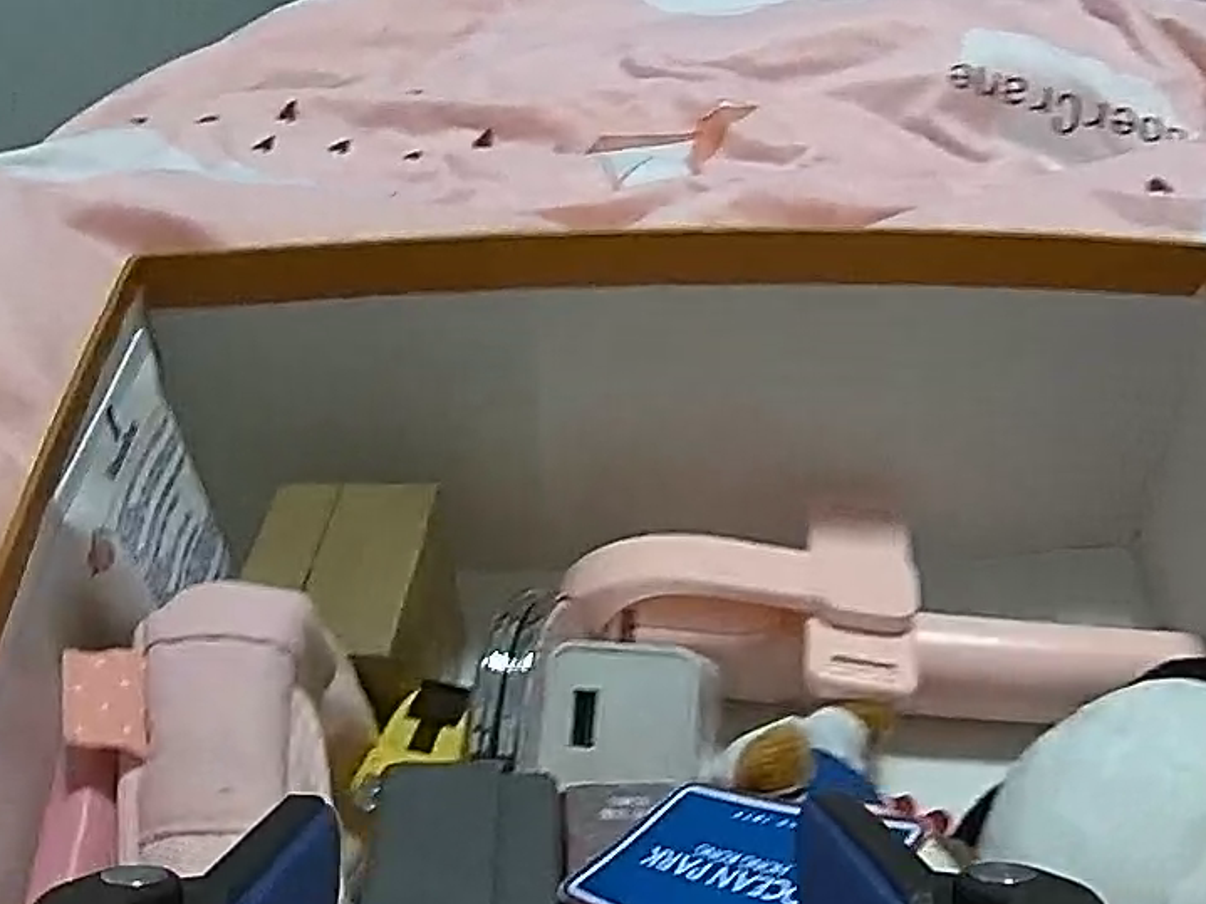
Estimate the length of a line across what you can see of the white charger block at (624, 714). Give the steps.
True span ≈ 4.3 cm
Edge pixels: (517, 714), (720, 714)
Span in pixels = 720 − 517 = 203 px
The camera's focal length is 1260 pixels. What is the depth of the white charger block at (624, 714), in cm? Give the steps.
Depth = focal length × true span / span in pixels = 1260 × 4.3 / 203 = 26.7 cm
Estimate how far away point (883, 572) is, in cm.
32.2
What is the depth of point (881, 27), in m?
0.717
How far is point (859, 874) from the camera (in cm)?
11.1
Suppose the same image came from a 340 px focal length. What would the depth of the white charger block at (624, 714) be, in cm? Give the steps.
Depth = focal length × true span / span in pixels = 340 × 4.3 / 203 = 7.2 cm
